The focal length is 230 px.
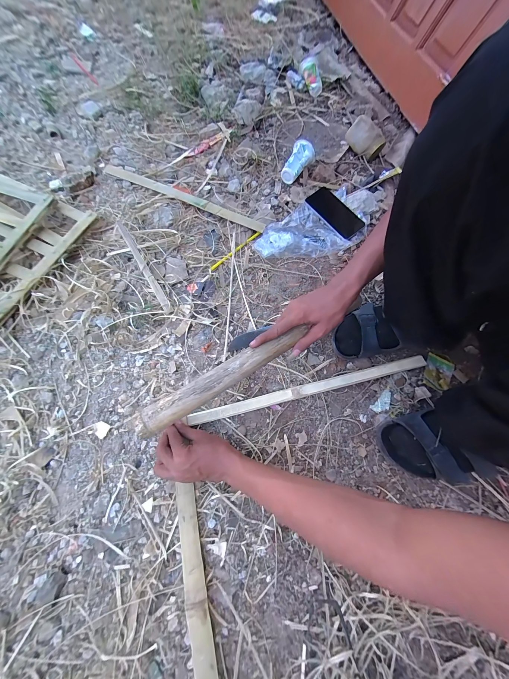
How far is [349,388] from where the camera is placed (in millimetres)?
461

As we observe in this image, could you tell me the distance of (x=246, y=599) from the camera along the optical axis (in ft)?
1.124

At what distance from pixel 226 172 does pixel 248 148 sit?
9.7 centimetres

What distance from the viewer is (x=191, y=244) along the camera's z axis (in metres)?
0.574

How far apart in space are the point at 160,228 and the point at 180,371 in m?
0.375

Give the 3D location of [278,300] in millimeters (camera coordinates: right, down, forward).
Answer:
(55, -90, 526)

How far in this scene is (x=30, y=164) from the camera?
0.659 meters

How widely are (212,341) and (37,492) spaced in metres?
0.385

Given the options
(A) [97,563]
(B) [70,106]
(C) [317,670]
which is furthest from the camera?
(B) [70,106]

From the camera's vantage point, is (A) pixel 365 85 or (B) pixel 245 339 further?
(A) pixel 365 85

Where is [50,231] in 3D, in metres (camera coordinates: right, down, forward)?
(-0.473, -0.250, 0.530)

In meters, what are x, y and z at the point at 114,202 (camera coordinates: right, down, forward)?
(-0.381, -0.373, 0.621)

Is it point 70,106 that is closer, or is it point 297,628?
point 297,628

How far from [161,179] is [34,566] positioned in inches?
33.66

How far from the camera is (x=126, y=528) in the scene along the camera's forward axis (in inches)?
14.27

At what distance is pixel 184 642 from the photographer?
0.322m

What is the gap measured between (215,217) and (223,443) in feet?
1.822

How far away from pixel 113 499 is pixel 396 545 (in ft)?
1.330

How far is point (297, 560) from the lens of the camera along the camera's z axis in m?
0.361

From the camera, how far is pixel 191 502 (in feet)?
1.215

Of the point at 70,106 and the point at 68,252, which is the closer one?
the point at 68,252

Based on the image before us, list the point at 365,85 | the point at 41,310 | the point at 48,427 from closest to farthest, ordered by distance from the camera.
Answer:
the point at 48,427 < the point at 41,310 < the point at 365,85

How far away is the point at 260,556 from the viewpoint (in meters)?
0.361
